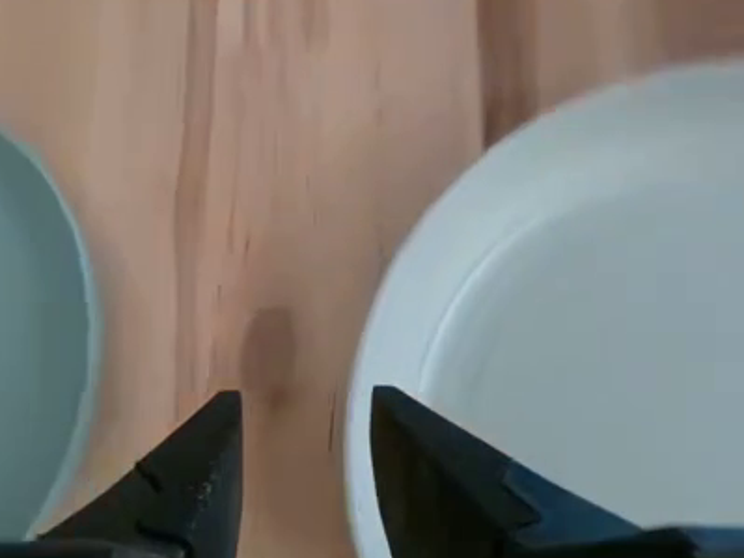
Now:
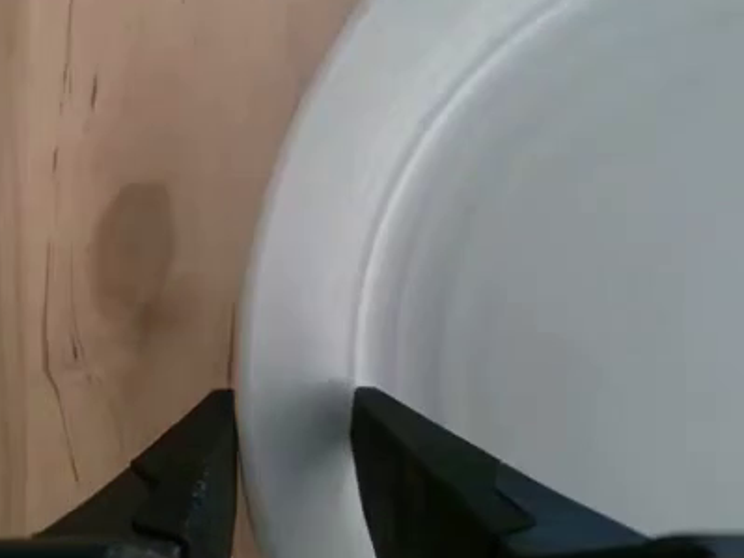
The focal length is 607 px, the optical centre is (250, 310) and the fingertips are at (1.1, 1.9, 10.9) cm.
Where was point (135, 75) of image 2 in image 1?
[274, 235]
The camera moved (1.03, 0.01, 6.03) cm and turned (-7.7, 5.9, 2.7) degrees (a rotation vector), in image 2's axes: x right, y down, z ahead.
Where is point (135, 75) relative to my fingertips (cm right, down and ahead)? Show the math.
Same point in image 1: (274, 235)
Lens distortion: small
With the camera's turn undone = (274, 235) rotated by (7.7, -5.9, -2.7) degrees = (206, 150)
Parallax in y = 150 − 75 = 75 px
Pixels from centre = 150 − 310 = -160 px
Depth = (focal length × move down − pixels from centre × move ahead) ÷ parallax = (607 × 0.01 − (-160) × 6.03) ÷ 75 = (6.07 − (-964.8)) ÷ 75 = 970.87 ÷ 75 = 12.9 cm
Right of the camera = (x − centre x) × depth ÷ focal length = (135 − 250) × 12.9 ÷ 607 = -2.4 cm
Down from the camera = (y − centre y) × depth ÷ focal length = (75 − 310) × 12.9 ÷ 607 = -5.0 cm
From the fingertips = (right, down, depth) − fingertips = (-2.4, -5.0, 12.9) − (1.1, 1.9, 10.9) = (-3.5, -6.9, 2.0) cm
Would the fingertips close on that exact spot? no
